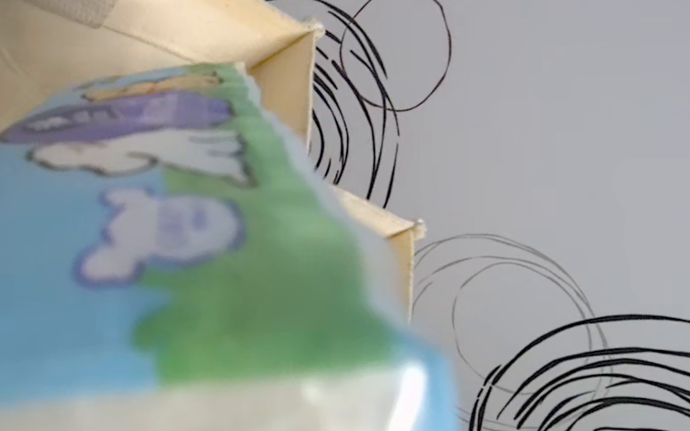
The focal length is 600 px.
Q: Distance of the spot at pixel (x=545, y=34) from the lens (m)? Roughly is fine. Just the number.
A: 0.64
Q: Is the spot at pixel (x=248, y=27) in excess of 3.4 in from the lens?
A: Yes
